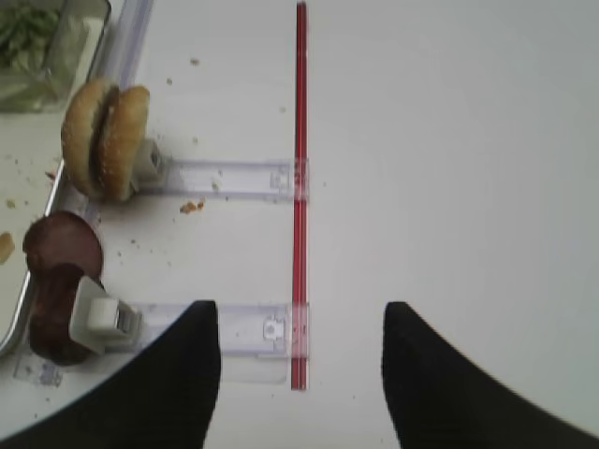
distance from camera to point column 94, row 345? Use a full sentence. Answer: The distance from the camera to point column 94, row 345 comes out to 28.7 cm.
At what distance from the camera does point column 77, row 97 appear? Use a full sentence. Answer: From the lens, point column 77, row 97 is about 30.6 cm away.
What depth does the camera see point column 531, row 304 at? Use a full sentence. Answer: In this image, the depth of point column 531, row 304 is roughly 33.9 cm.
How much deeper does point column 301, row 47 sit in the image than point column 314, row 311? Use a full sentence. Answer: The front-to-back separation from point column 314, row 311 back to point column 301, row 47 is 13.1 cm.
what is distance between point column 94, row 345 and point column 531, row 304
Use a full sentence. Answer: Taking depth into account, point column 94, row 345 and point column 531, row 304 are 30.2 cm apart.
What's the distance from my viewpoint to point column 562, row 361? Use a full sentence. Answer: In this image, the depth of point column 562, row 361 is roughly 32.1 cm.
